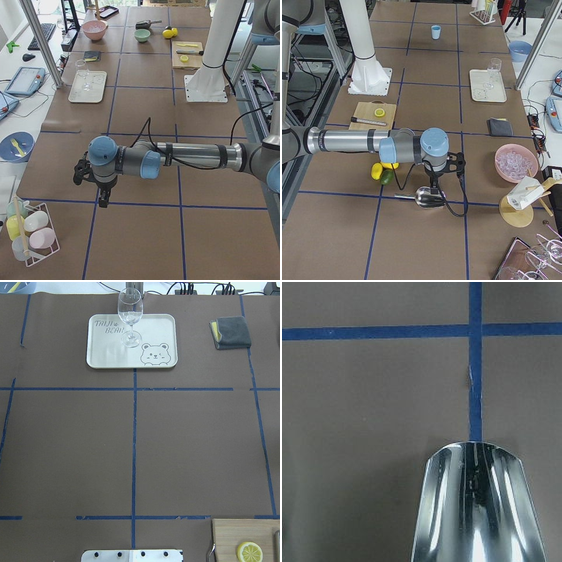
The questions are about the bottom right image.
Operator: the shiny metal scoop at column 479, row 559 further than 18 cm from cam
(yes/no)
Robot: yes
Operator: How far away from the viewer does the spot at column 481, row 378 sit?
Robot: 34.7 cm
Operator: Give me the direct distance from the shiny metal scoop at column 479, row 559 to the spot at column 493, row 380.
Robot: 13.6 cm
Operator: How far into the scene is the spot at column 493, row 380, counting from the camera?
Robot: 34.7 cm
